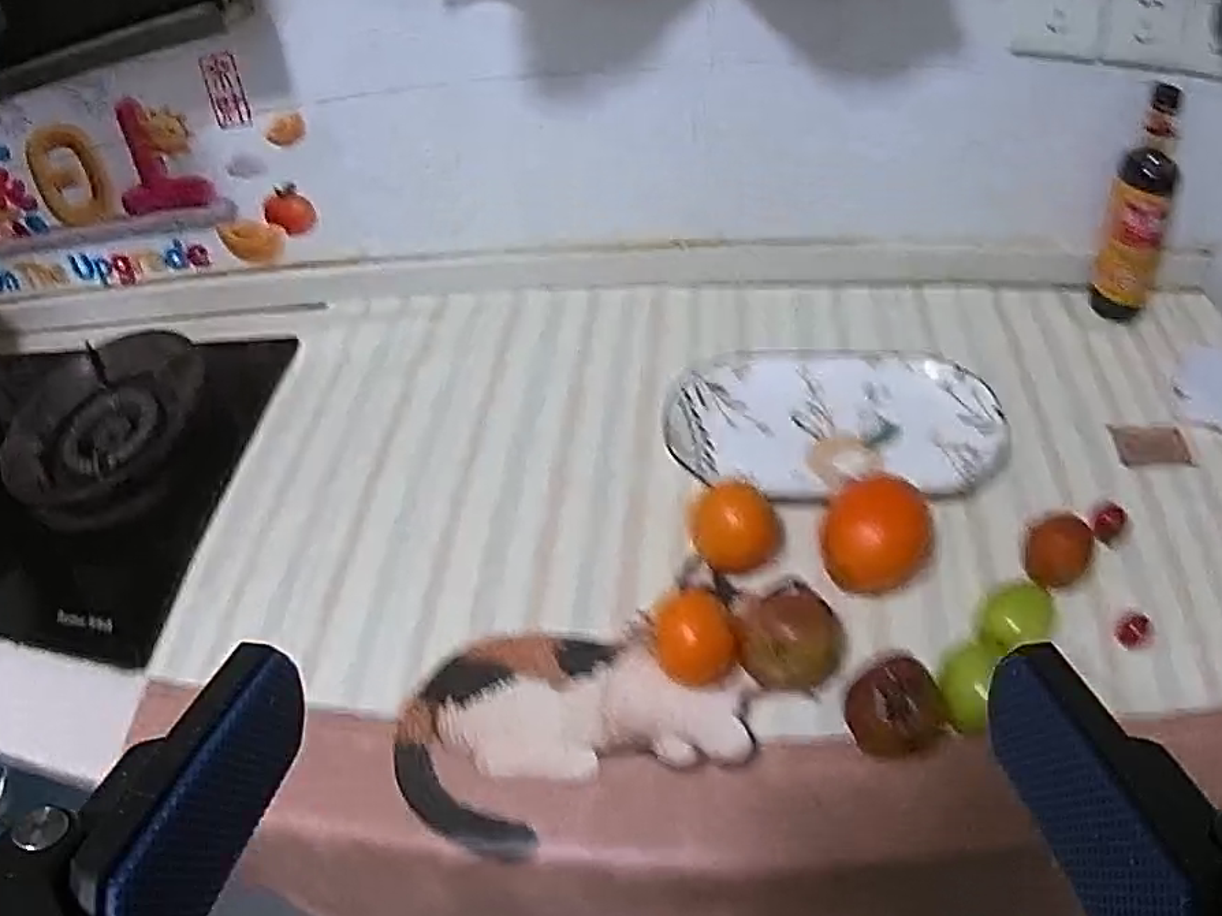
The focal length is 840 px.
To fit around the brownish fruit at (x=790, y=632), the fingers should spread 62 millimeters.
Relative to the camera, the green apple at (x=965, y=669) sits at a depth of 467 millimeters.
